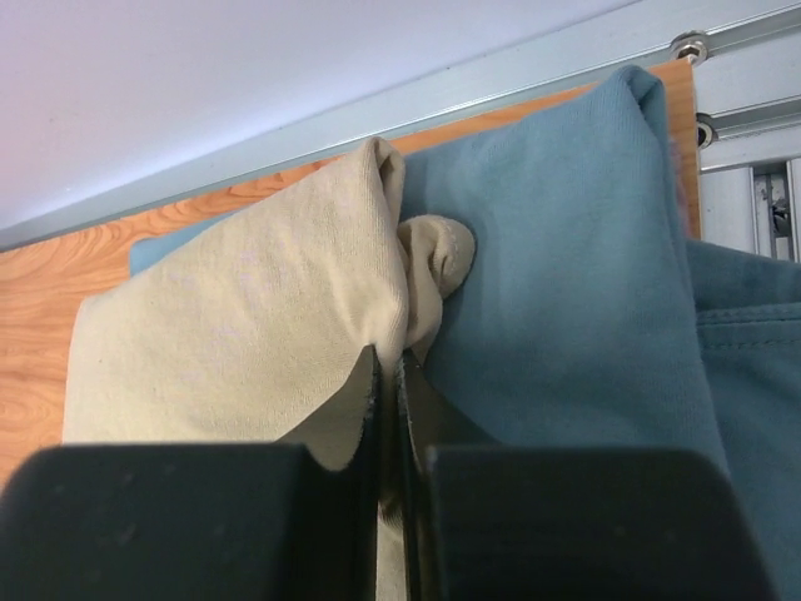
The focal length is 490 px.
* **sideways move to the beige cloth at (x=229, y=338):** left by 2 inches
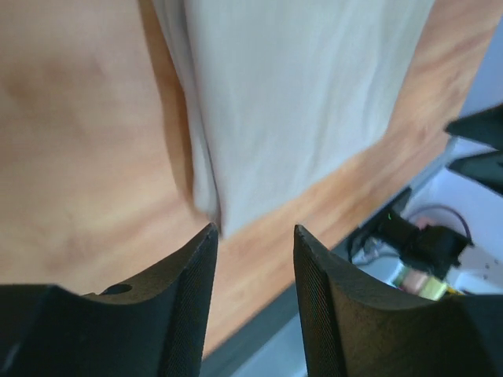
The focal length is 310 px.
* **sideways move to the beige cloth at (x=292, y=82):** right by 1 inch
